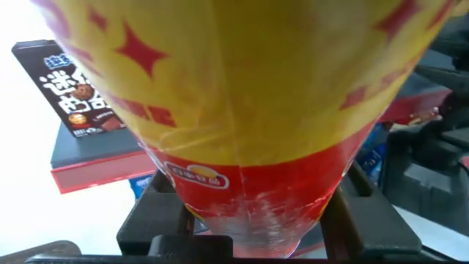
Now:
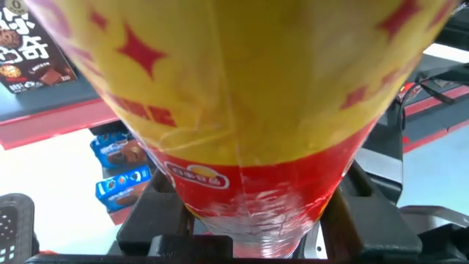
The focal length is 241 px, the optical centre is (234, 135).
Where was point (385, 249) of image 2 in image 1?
on the gripper
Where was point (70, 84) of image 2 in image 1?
[126, 130]
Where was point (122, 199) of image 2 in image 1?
hidden
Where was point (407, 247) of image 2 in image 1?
on the gripper
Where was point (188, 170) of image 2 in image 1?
on the gripper
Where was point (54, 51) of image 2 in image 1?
hidden
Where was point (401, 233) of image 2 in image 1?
on the gripper
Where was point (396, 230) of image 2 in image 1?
on the gripper
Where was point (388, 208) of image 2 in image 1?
on the gripper
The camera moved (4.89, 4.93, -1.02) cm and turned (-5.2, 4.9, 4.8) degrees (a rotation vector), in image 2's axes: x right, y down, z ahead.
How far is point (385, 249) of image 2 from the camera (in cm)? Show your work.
In image 1: it moves with the camera, so can't triangulate
Estimated depth ≈ 6.2 cm
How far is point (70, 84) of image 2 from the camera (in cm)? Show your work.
In image 1: (126, 130)
Lens distortion: small
Without the rotation = (126, 130) rotated by (5.2, -4.9, -4.8) degrees = (99, 118)
Disparity in y = 118 − 84 = 34 px
Pixels from centre = 118 − 135 = -17 px
Depth = (focal length × move down − pixels from centre × move ahead) / disparity = (241 × 4.93 − (-17) × (-1.02)) / 34 = (1188.13 − 17.34) / 34 = 1170.79 / 34 = 34.4 cm
